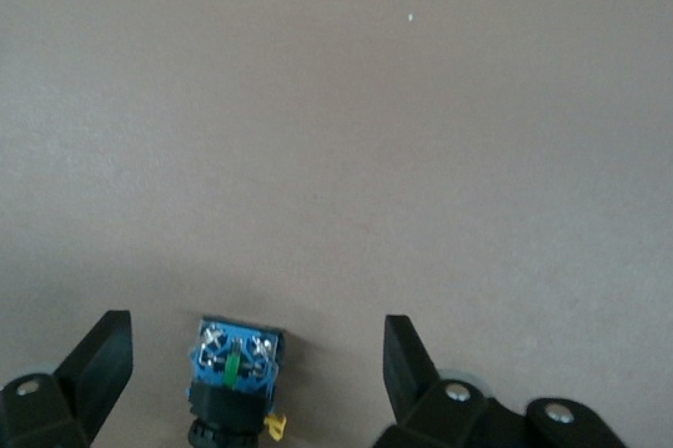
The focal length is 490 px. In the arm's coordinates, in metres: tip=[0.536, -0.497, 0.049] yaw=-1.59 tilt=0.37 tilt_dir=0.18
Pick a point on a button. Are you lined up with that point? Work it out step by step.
Button: pixel (236, 373)
Where the gripper would land: (268, 339)
Offset right in the image ≈ -0.013 m
Offset up in the image ≈ -0.012 m
Image right, in the arm's axes = (cos(yaw), sin(yaw)) = (cos(-1.59), sin(-1.59)) = (-0.019, -1.000)
Image up, in the arm's axes = (-sin(yaw), cos(yaw)) = (1.000, -0.019)
Move = offset right * image right + offset up * image up = -0.013 * (-0.019, -1.000) + (-0.012) * (1.000, -0.019) = (-0.012, 0.013) m
Goal = tip + move = (0.536, -0.497) + (-0.012, 0.013) = (0.524, -0.484) m
Length of the move = sqrt((-0.012)^2 + 0.013^2) = 0.018 m
Lined up (within 0.02 m)? 0.018 < 0.02, so yes
